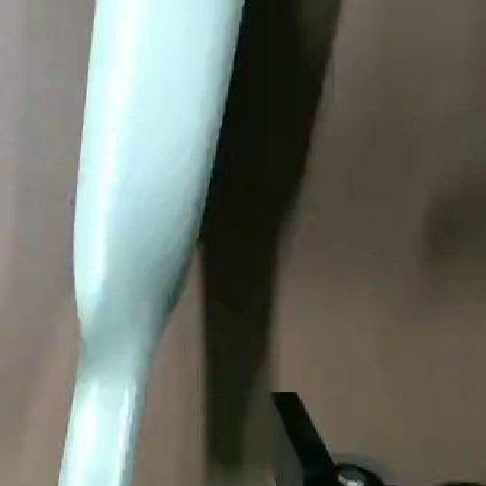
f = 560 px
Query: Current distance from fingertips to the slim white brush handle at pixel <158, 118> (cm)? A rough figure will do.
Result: 8 centimeters
